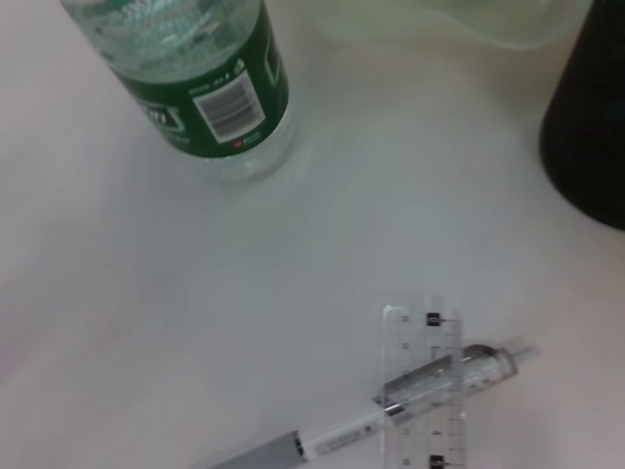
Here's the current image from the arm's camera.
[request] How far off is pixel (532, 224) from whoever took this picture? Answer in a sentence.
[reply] In camera coordinates, pixel (532, 224) has a depth of 9.6 in.
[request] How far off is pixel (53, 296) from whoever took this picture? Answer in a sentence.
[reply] In camera coordinates, pixel (53, 296) has a depth of 10.1 in.
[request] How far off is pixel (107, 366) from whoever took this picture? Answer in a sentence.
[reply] In camera coordinates, pixel (107, 366) has a depth of 9.5 in.
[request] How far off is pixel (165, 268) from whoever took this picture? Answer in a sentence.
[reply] In camera coordinates, pixel (165, 268) has a depth of 10.0 in.
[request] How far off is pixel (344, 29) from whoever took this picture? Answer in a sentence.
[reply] In camera coordinates, pixel (344, 29) has a depth of 11.4 in.
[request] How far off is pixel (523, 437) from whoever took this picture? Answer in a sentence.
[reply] In camera coordinates, pixel (523, 437) has a depth of 8.5 in.
